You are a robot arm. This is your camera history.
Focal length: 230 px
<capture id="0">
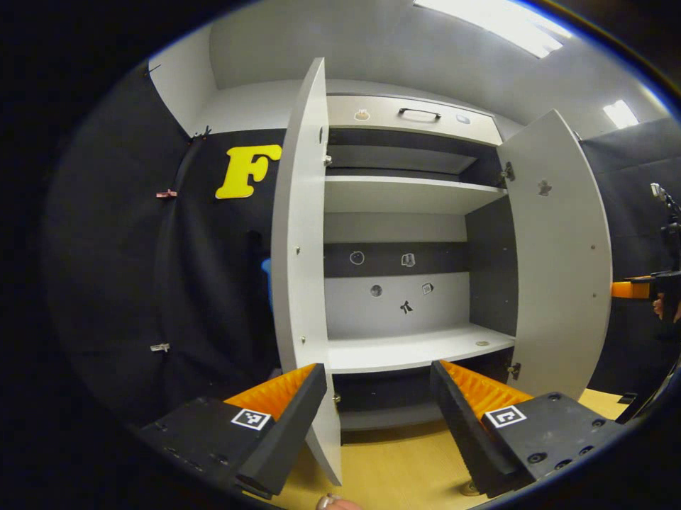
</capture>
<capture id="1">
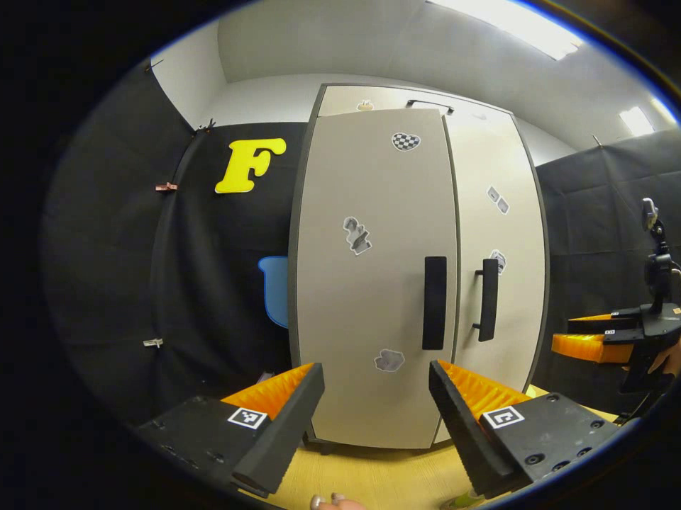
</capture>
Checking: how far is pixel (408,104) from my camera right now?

417 mm

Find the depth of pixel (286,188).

815 mm

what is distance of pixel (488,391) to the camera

78 mm

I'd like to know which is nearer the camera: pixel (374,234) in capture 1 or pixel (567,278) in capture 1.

pixel (374,234) in capture 1

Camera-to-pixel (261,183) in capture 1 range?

805 mm

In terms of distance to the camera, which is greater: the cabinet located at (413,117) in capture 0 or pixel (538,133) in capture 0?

the cabinet located at (413,117) in capture 0

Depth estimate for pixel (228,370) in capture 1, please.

731 mm

